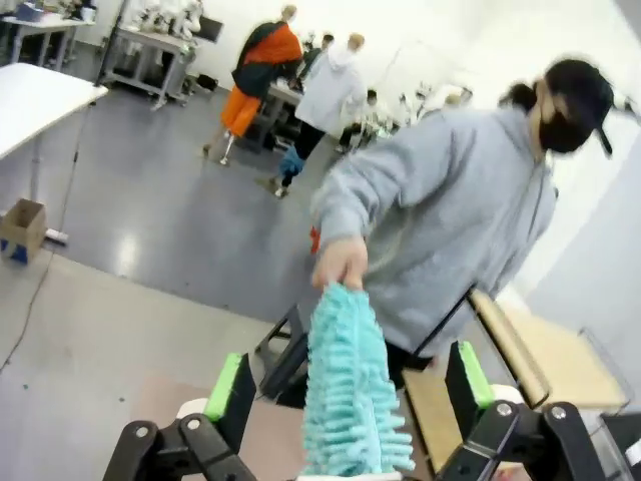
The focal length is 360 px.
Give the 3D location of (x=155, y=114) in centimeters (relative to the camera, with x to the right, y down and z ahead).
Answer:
(-184.6, -146.7, 357.2)

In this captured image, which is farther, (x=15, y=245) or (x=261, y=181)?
(x=261, y=181)

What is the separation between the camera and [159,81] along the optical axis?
3.860 meters

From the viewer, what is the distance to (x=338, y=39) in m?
4.995

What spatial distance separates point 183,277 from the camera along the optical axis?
6.392 ft

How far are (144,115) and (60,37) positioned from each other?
5.641ft

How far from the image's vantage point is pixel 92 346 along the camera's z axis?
51.66 inches

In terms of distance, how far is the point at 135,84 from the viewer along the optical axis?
3.635 m

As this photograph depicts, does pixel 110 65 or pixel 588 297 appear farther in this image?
pixel 110 65

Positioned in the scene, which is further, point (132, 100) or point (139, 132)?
point (132, 100)

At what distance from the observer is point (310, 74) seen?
111.03 inches

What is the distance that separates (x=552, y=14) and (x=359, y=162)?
16.260 feet

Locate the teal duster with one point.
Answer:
(351,392)

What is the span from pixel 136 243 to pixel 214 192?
39.93 inches

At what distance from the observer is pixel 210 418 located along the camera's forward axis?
0.311 feet

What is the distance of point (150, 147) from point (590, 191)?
3361 millimetres

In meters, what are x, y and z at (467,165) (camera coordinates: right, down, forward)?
(0.296, -0.164, 0.687)

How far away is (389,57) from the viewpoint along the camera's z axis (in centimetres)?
523.5
